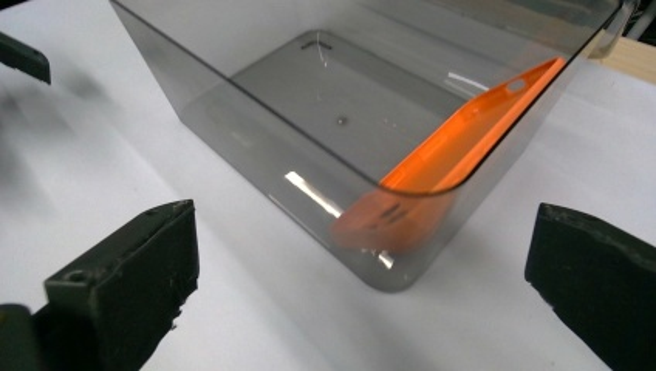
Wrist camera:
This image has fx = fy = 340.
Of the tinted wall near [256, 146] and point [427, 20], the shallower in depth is the tinted wall near [256, 146].
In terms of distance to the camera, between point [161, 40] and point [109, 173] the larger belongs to point [109, 173].
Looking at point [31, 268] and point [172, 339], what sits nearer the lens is point [172, 339].
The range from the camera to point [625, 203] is 20.4 cm.
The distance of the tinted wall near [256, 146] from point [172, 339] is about 11.0 cm.
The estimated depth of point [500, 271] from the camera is 18.5 cm.
